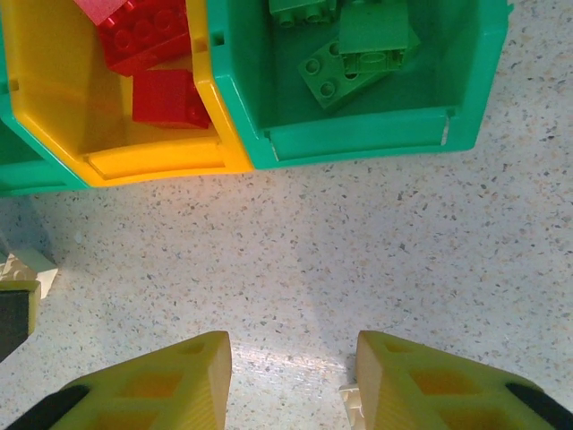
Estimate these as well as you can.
Input: If this photo were flipped top-to-bottom, on which side of centre would the red lego brick @ 146,35 be: right or left?
1) left 2) right
Output: 1
Input: Would a person facing the camera need to reach to their left to get the red lego brick @ 146,35?
1) no 2) yes
Output: 1
